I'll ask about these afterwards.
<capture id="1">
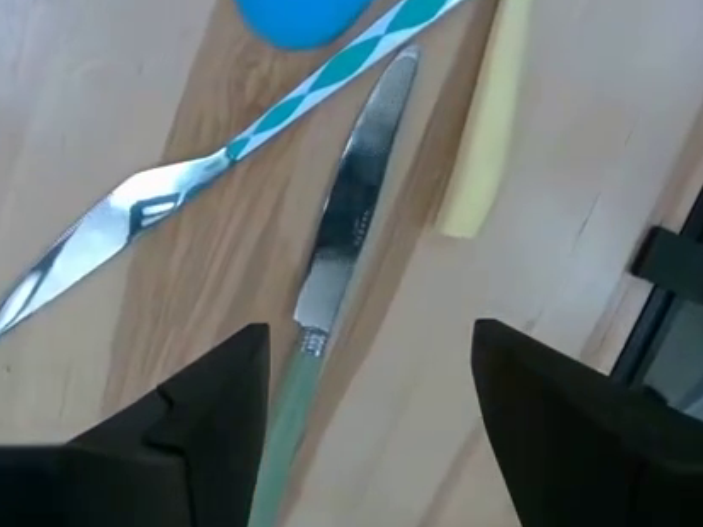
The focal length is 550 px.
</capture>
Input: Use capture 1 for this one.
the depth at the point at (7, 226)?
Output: The camera sees the point at (7, 226) at a depth of 18.8 cm.
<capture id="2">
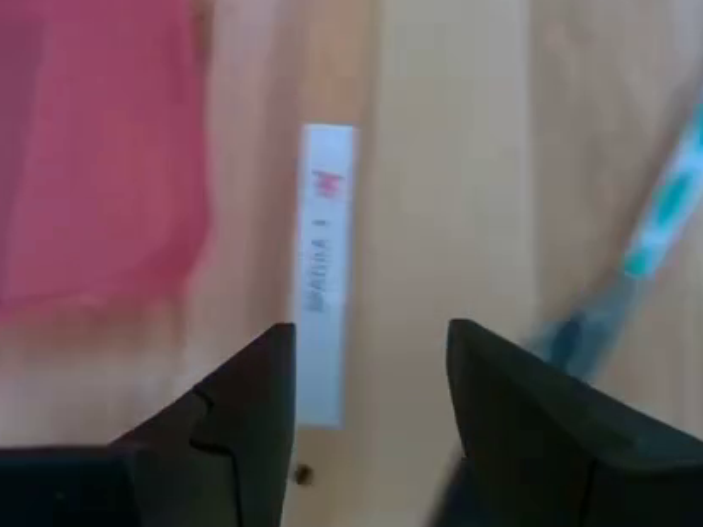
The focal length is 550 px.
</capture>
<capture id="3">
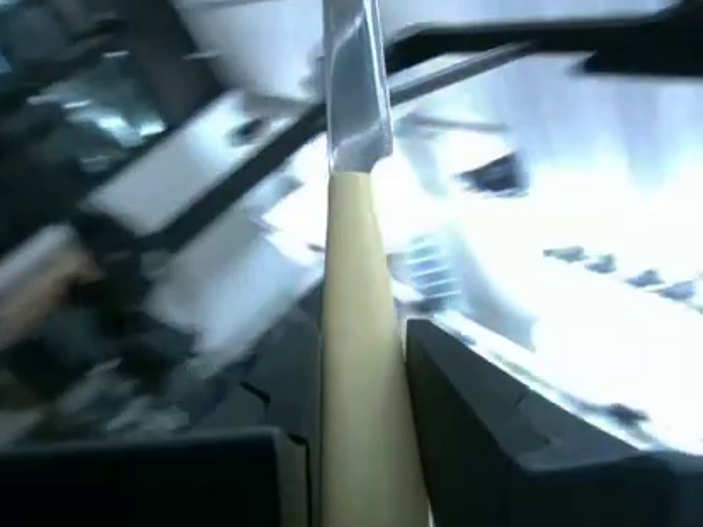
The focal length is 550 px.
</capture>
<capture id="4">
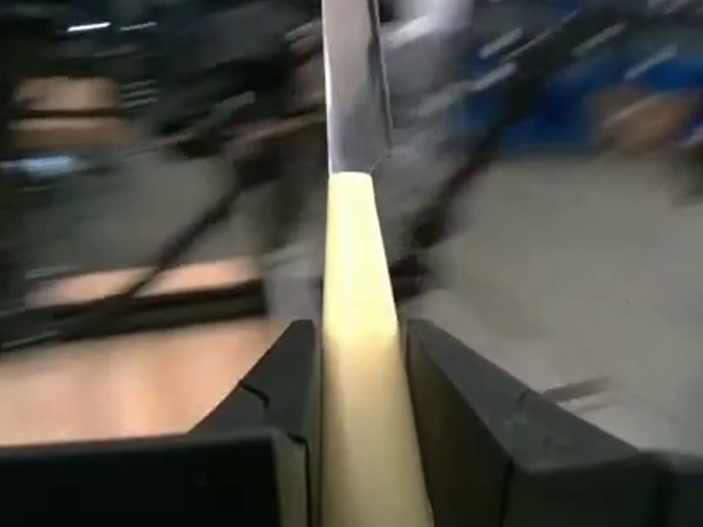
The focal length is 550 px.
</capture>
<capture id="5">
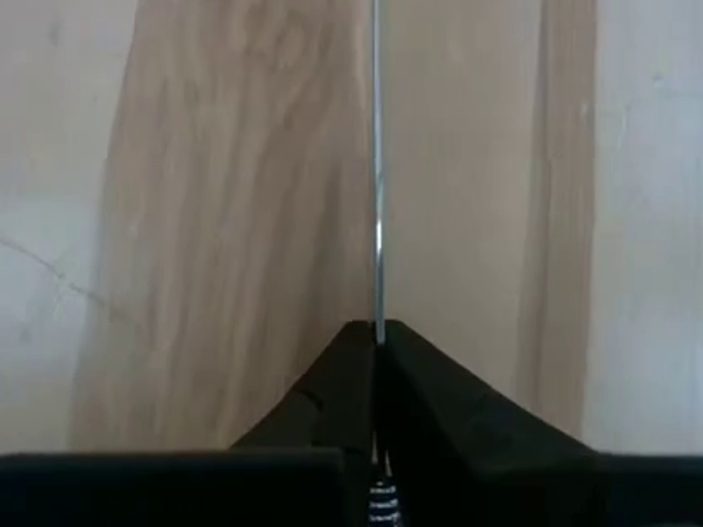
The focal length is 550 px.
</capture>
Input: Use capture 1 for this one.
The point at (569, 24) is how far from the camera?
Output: The range from the camera to the point at (569, 24) is 23.0 cm.
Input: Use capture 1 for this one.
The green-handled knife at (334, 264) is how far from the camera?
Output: The distance from the camera to the green-handled knife at (334, 264) is 22.7 cm.
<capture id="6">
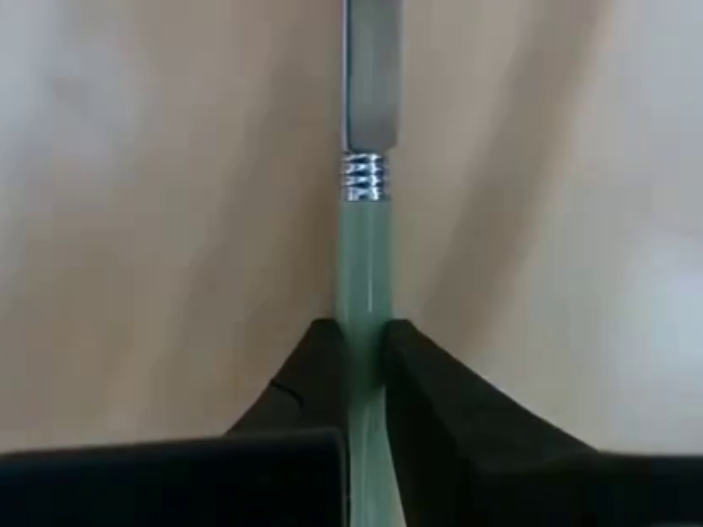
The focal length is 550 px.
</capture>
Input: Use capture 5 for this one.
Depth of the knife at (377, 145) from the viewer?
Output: The picture puts the knife at (377, 145) at a depth of 12.1 cm.
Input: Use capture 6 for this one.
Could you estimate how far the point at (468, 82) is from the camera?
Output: The distance between the lens and the point at (468, 82) is 10.6 cm.
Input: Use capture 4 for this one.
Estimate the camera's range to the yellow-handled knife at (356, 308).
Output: The yellow-handled knife at (356, 308) has a depth from the camera of 10.8 cm.
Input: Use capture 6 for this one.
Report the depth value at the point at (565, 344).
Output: Seen from the camera, the point at (565, 344) lies at a depth of 11.9 cm.
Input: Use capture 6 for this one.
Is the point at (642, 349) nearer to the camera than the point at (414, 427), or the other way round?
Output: Looking at the point at (414, 427) and the point at (642, 349), the camera sits closer to the point at (414, 427).
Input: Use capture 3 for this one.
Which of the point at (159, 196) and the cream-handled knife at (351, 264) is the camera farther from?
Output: Ranking the point at (159, 196) and the cream-handled knife at (351, 264) by depth, the farther comes out as the point at (159, 196).
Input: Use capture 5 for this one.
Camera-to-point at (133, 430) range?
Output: The camera is separated from the point at (133, 430) by 10.4 cm.
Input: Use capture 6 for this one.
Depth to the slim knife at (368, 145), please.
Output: Looking through the camera, the slim knife at (368, 145) is about 10.2 cm away.
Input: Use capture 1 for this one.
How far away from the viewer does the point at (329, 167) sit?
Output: The distance between the lens and the point at (329, 167) is 21.7 cm.
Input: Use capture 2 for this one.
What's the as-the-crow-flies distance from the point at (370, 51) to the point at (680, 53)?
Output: The point at (370, 51) and the point at (680, 53) sit about 9.4 cm from each other.
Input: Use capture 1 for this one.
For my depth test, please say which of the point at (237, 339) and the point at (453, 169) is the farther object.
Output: From the camera's viewpoint, the farther of the point at (237, 339) and the point at (453, 169) is the point at (453, 169).
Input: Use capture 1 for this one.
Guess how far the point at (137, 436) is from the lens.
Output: Relative to the camera, the point at (137, 436) sits at a depth of 6.1 cm.
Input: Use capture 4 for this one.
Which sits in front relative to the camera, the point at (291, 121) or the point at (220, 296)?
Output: Of the two, the point at (291, 121) and the point at (220, 296), the one nearest the camera is the point at (291, 121).
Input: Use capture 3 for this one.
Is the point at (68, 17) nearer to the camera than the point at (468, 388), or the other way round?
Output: Checking the point at (468, 388) against the point at (68, 17), the one with less depth is the point at (468, 388).
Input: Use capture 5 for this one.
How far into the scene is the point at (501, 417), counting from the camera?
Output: In camera coordinates, the point at (501, 417) has a depth of 6.8 cm.
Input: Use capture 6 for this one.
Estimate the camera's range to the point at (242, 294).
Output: Relative to the camera, the point at (242, 294) sits at a depth of 10.7 cm.
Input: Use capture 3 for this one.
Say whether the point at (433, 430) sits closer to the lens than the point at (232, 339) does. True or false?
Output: true
